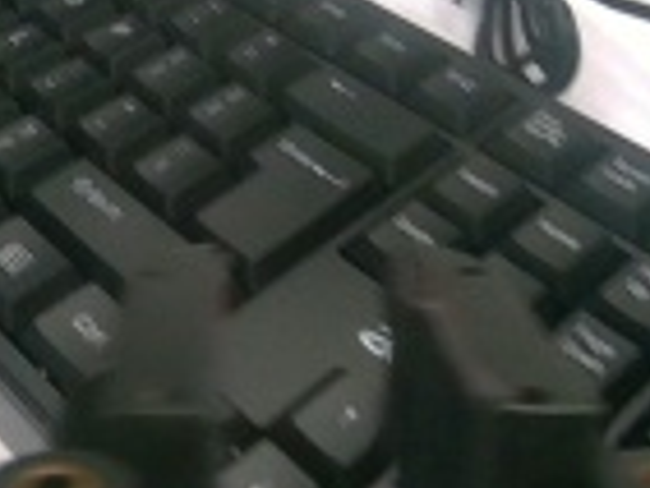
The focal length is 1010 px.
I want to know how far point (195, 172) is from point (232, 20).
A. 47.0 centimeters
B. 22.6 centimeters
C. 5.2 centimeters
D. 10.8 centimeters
C. 5.2 centimeters
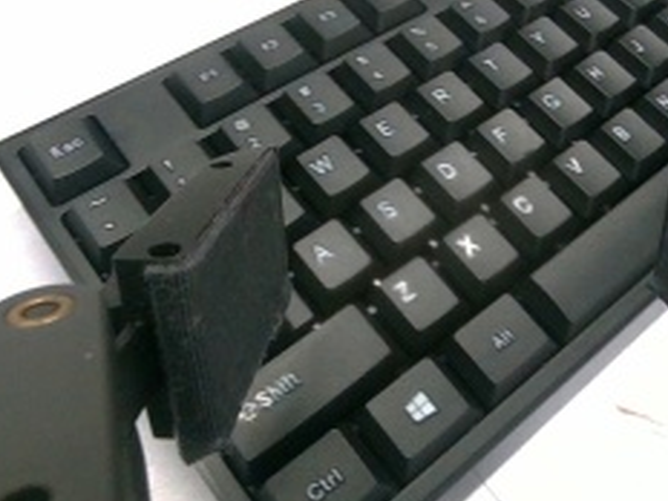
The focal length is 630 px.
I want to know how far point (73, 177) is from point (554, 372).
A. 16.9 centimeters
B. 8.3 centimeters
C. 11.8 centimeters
C. 11.8 centimeters
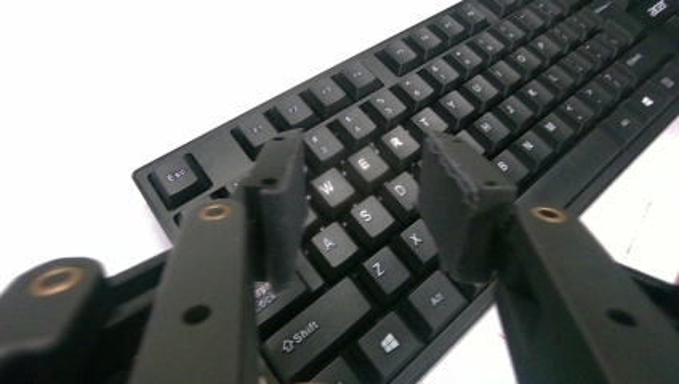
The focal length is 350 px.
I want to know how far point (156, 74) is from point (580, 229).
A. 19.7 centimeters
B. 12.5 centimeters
A. 19.7 centimeters
